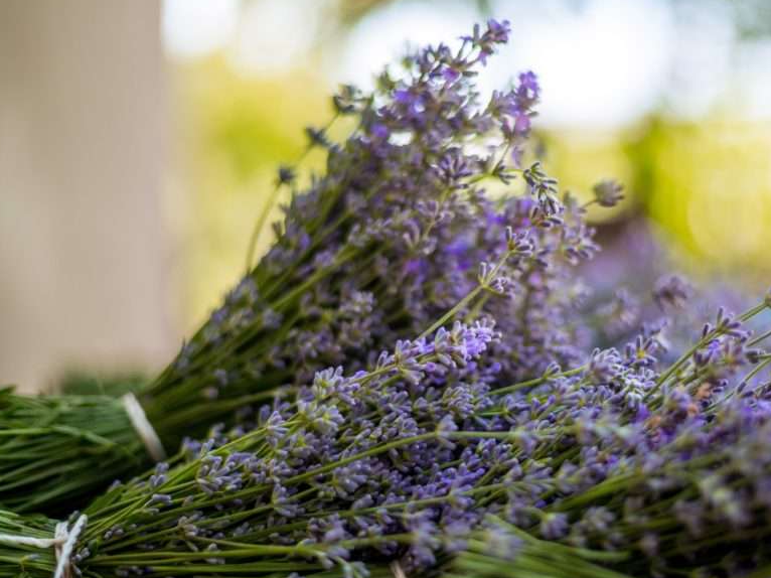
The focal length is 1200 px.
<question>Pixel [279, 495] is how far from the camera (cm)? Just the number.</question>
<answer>50.6</answer>
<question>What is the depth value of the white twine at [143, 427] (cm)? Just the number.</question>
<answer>62.5</answer>
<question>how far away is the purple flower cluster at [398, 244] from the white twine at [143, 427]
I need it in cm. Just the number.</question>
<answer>16.7</answer>
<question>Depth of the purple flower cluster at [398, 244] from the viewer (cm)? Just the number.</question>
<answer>59.5</answer>
